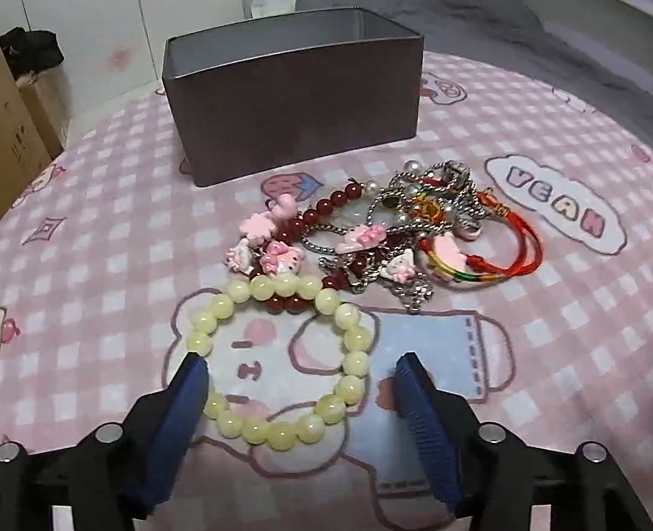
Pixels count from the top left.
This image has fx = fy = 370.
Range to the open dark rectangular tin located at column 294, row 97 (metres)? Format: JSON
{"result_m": 0.178}
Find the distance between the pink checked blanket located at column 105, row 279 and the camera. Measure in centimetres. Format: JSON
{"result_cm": 15.8}
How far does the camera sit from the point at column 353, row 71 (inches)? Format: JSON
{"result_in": 7.0}
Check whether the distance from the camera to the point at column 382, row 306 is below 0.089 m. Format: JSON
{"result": false}
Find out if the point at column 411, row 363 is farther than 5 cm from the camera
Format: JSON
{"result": true}
